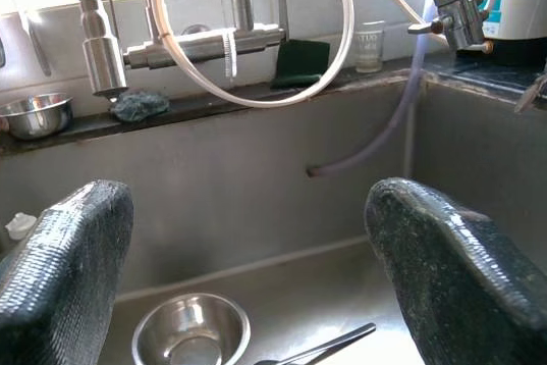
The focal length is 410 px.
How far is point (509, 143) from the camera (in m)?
0.384
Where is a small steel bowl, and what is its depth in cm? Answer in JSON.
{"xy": [39, 116], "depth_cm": 42.9}
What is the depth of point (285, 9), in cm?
46.6
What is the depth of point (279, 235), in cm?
53.9
